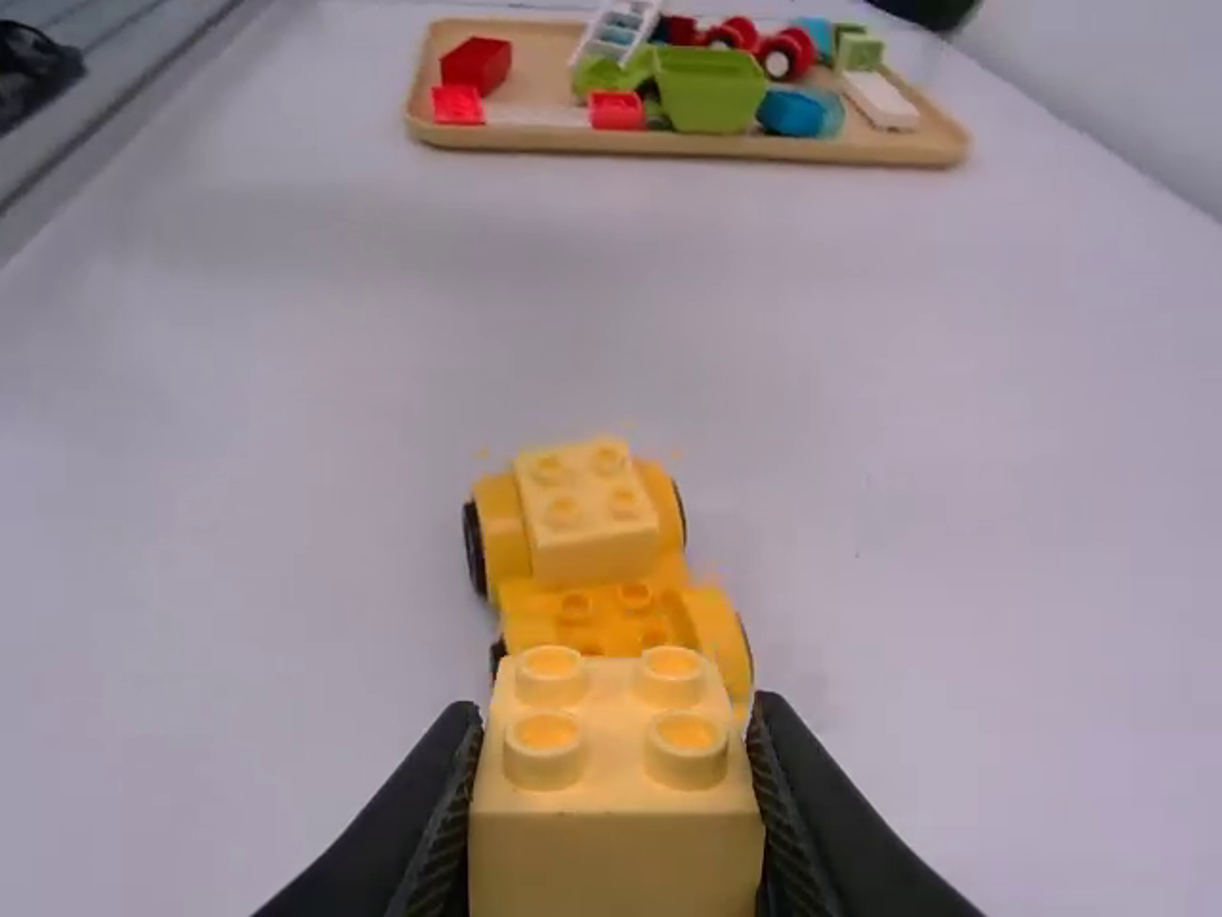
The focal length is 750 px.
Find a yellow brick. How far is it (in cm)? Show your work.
Position in the image: (613, 807)
Edge pixels: (476, 781), (749, 781)
Apparent size = 749 - 476 = 273 px
Actual size ≈ 2.9 cm
Distance = focal length * actual size / apparent size = 750 * 2.9 / 273 = 8.0 cm
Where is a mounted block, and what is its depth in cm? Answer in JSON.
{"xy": [482, 62], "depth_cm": 49.5}
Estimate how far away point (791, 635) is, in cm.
21.5
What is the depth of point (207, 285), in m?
0.325
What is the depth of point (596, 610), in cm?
18.8
